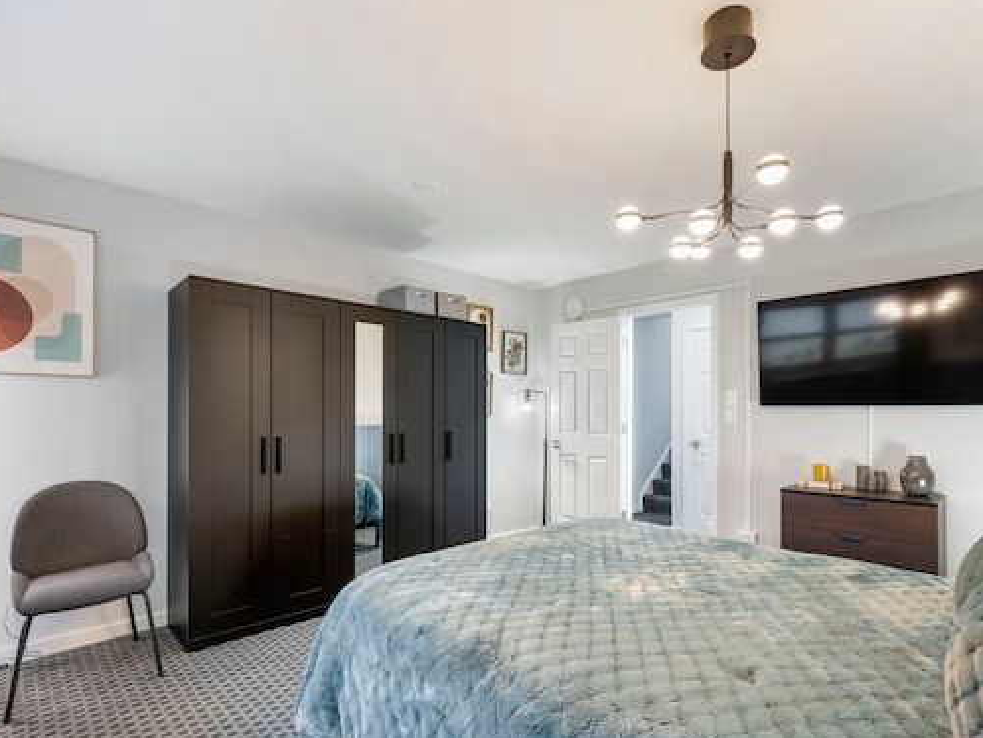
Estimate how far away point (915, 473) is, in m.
3.21
